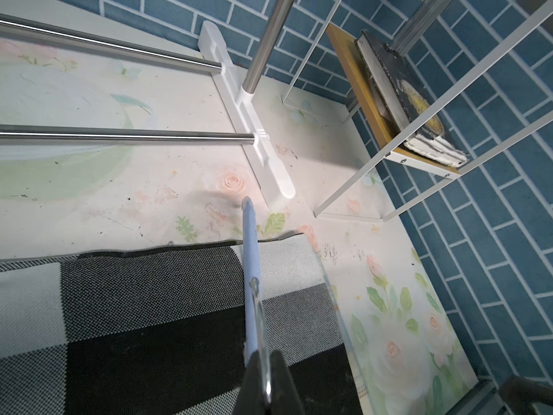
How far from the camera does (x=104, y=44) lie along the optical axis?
34.3 centimetres

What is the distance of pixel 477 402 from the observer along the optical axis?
1.373ft

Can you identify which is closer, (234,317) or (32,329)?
(32,329)

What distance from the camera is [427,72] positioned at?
0.592 m

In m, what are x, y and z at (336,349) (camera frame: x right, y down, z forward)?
(0.077, 0.172, 0.293)

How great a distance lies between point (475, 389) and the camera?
43.9cm

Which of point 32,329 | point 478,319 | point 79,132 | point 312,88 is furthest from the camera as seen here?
point 312,88

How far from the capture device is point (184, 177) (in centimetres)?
33.1

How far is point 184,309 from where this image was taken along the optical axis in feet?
0.747

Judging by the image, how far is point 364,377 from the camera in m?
0.327

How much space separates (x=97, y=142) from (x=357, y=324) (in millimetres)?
433

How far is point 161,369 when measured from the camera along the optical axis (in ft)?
0.642

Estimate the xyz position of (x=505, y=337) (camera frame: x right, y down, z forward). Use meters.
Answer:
(0.453, 0.241, 0.463)

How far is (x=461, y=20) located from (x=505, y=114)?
222 mm

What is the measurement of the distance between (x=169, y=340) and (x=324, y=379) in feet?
0.605

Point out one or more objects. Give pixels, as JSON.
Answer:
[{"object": "pale blue hanger", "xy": [251, 251]}]

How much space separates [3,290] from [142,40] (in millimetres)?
432

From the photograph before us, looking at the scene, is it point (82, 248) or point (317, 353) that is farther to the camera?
point (317, 353)
